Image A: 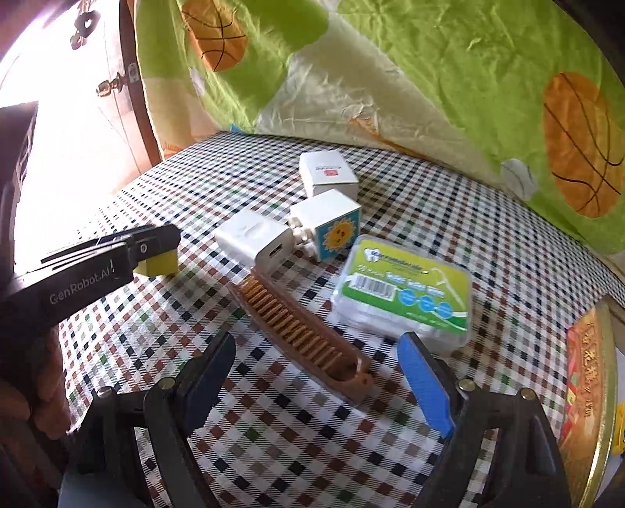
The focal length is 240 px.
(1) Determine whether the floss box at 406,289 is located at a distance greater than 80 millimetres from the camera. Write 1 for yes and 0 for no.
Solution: 1
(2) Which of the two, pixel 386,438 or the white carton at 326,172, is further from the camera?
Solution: white carton at 326,172
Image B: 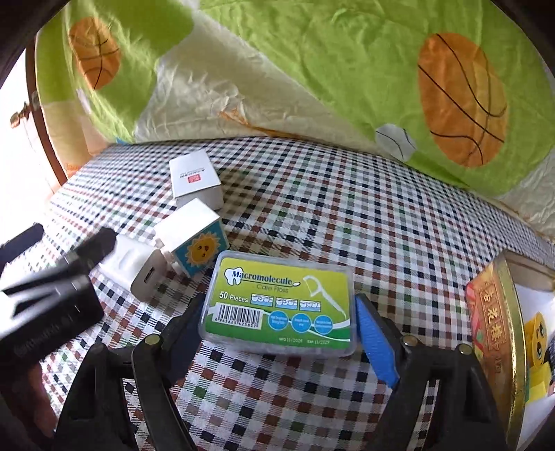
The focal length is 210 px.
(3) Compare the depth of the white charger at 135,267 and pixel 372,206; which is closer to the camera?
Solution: white charger at 135,267
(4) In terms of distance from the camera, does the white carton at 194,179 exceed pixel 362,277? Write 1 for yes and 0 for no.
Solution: 1
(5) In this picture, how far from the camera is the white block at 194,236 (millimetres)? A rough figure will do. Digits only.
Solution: 120
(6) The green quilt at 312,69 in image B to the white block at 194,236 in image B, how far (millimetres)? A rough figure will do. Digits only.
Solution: 200
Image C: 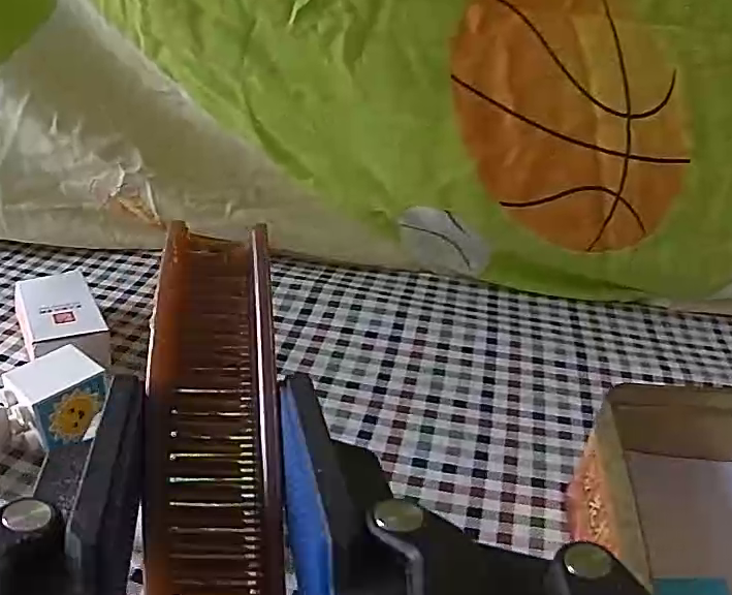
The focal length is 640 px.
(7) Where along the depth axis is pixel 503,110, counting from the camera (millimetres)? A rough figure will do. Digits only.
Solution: 337
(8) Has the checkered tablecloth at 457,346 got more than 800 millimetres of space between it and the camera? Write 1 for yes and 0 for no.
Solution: 0
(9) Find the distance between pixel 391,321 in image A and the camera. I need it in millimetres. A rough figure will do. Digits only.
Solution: 111
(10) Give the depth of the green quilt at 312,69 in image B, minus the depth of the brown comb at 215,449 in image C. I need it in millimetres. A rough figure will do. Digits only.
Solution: 64
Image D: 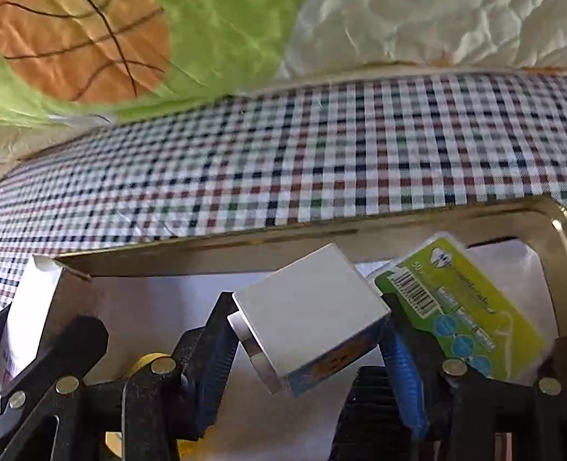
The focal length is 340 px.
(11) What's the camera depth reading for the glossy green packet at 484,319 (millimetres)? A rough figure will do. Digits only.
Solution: 111
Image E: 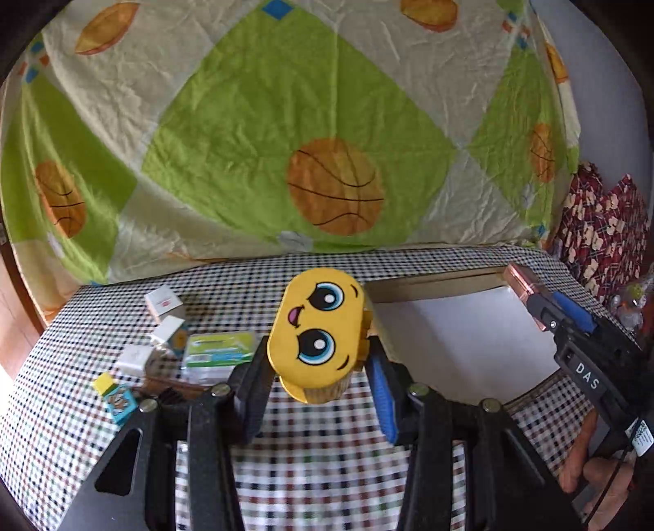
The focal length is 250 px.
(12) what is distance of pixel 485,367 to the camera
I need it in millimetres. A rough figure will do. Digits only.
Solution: 221
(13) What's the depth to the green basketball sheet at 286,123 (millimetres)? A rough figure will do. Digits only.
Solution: 297
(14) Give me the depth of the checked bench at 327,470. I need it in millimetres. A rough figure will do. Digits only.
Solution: 153
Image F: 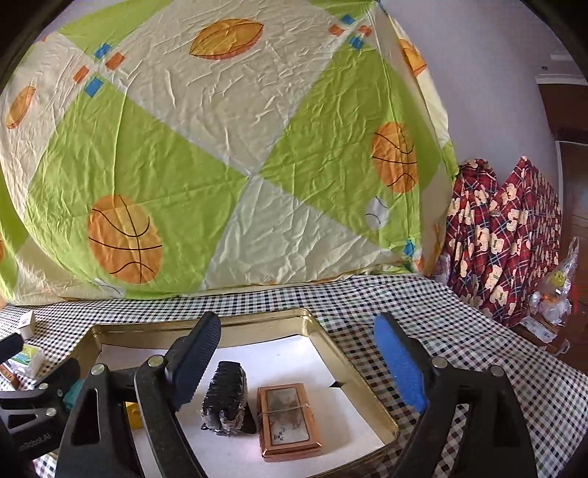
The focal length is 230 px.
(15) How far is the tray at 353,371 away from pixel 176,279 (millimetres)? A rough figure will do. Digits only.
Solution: 319
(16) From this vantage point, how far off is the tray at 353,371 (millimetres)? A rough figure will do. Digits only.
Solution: 162
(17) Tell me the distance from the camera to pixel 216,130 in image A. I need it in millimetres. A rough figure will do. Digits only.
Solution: 386
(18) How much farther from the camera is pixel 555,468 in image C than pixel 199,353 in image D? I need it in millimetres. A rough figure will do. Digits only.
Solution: 194
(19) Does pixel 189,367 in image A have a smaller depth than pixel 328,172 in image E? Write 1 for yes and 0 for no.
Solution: 1
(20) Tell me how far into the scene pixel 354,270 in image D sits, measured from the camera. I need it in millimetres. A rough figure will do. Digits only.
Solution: 102
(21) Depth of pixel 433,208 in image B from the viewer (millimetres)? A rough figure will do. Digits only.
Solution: 196
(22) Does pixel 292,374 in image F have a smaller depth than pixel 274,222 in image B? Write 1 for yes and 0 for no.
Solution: 0
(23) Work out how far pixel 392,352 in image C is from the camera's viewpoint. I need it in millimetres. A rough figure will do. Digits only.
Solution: 353
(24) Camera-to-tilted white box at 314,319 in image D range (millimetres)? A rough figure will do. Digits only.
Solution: 94
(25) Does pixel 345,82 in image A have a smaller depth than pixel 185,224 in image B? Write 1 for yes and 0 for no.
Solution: 0
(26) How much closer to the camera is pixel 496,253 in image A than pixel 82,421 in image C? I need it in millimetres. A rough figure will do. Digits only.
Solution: 84
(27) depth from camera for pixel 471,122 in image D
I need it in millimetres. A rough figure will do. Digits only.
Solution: 205
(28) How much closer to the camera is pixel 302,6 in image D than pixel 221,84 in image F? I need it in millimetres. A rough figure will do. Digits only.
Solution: 110
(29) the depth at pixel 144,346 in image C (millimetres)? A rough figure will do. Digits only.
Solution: 333
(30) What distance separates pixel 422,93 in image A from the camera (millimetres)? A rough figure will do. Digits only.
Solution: 196
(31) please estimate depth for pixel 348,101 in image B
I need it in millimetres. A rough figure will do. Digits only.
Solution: 191
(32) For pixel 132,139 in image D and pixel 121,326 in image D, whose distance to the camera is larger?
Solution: pixel 132,139 in image D
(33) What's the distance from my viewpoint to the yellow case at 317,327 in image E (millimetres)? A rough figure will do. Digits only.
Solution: 105
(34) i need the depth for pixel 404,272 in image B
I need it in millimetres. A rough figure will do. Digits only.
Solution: 145
